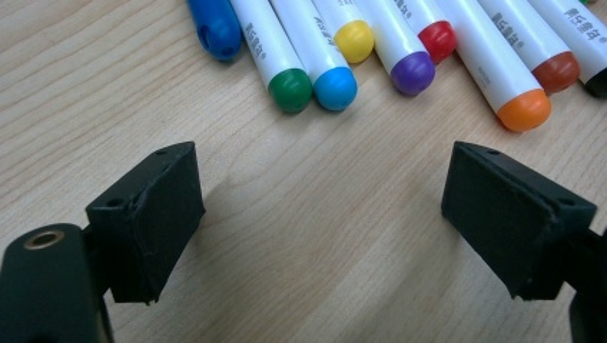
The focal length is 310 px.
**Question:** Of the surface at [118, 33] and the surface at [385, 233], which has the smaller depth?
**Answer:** The surface at [385, 233]

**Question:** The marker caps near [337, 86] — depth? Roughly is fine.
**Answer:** ~4 inches

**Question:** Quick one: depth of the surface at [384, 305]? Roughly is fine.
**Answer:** ~3 inches

